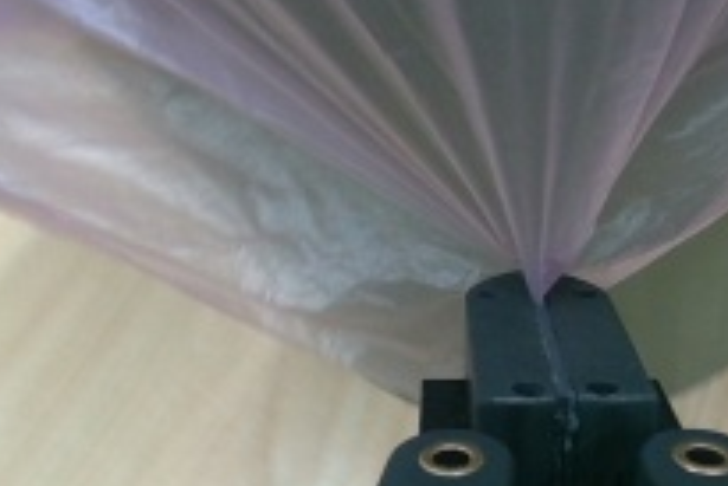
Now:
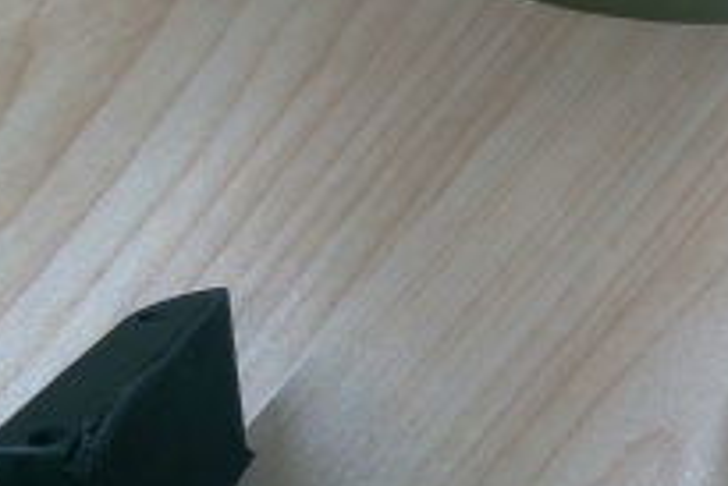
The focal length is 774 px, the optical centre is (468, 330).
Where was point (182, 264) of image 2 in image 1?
out of view
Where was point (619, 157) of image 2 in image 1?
out of view
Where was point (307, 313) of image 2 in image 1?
out of view
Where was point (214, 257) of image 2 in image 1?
out of view
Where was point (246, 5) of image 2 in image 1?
[318, 483]
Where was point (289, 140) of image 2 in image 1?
out of view
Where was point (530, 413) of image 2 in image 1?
out of view
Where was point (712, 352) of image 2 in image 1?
out of view
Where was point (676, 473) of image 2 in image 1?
out of view
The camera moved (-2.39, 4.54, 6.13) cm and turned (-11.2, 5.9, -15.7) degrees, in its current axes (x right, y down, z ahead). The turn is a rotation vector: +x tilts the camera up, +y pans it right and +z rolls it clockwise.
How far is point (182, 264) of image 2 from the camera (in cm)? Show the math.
Match in image 1: out of view, so can't triangulate
Depth by eye ~ 11.5 cm
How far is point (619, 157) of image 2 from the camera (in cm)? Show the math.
Match in image 1: out of view, so can't triangulate
Depth by eye ~ 12.3 cm
